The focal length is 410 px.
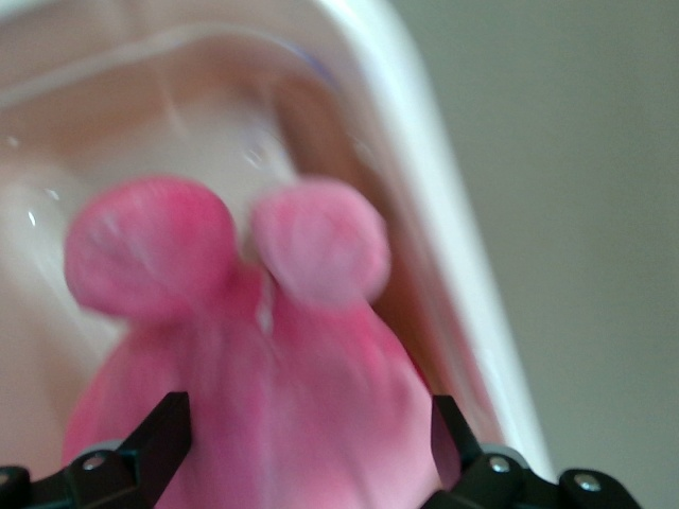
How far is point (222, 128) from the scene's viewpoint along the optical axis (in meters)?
0.24

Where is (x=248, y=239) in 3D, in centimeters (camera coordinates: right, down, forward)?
(-5.8, -1.1, 25.5)

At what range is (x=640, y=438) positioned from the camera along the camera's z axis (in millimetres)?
350

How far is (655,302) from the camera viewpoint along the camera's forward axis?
1.034ft

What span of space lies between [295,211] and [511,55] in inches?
7.35

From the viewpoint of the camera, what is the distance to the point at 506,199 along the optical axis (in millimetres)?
276

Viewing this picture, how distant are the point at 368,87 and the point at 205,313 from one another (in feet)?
0.54

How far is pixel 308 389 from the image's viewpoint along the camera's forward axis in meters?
0.16

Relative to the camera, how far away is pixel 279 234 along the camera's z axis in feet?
0.53

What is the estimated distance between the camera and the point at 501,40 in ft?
0.82

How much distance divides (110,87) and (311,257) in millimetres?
167

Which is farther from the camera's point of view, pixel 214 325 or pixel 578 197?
pixel 578 197

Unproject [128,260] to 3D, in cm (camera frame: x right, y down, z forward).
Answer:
(-7.9, 0.2, 15.2)

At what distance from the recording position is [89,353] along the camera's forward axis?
259 millimetres

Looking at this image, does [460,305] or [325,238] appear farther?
[460,305]

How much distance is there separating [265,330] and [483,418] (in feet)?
0.75

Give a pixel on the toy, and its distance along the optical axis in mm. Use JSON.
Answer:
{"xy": [265, 371], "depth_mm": 160}

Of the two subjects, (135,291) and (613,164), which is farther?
(613,164)
